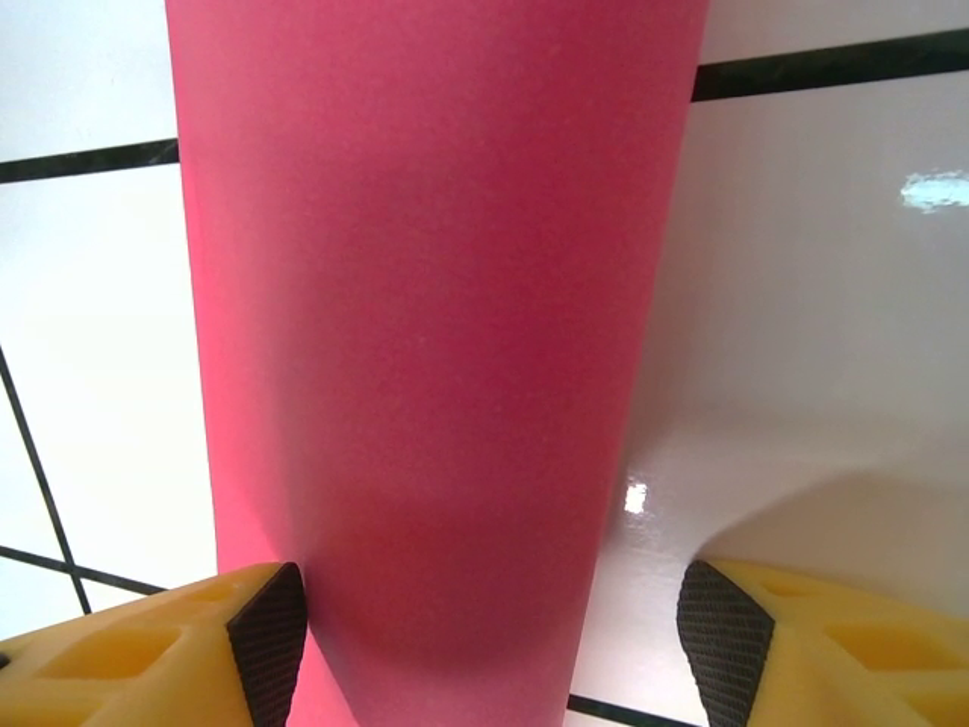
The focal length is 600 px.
**What left-right and up-down translation of the end effector aligns it with the white tile at column 96, row 291, leaving depth alone? Answer in meters.**
Left: 0.081 m, then up: 0.033 m.

